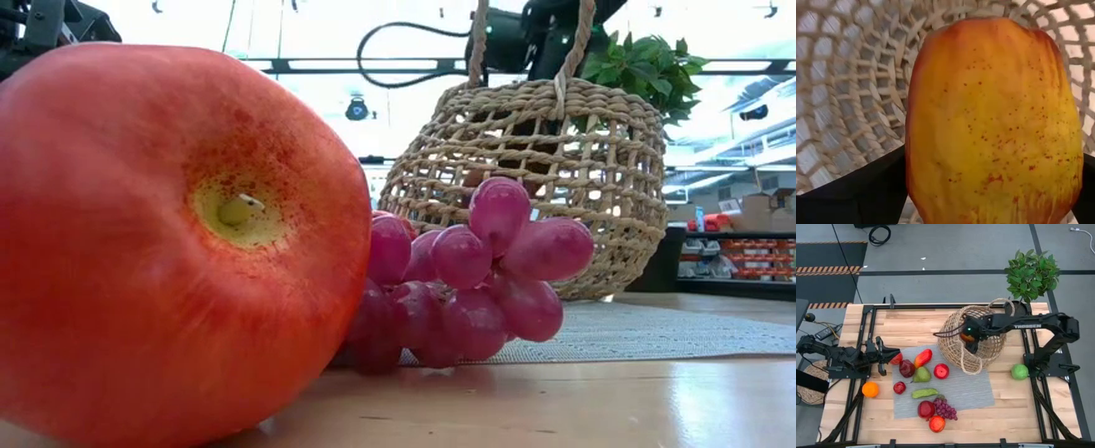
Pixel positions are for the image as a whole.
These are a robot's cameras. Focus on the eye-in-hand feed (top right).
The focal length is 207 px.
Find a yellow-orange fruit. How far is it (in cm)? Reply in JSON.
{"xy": [993, 120], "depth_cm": 6.5}
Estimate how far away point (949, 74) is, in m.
0.067
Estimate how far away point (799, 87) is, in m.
0.185
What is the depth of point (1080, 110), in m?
0.215
